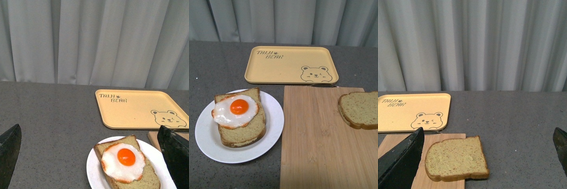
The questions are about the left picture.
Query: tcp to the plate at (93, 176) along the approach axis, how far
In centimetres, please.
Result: 14.1 centimetres more.
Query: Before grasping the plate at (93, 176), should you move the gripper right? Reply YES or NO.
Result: YES
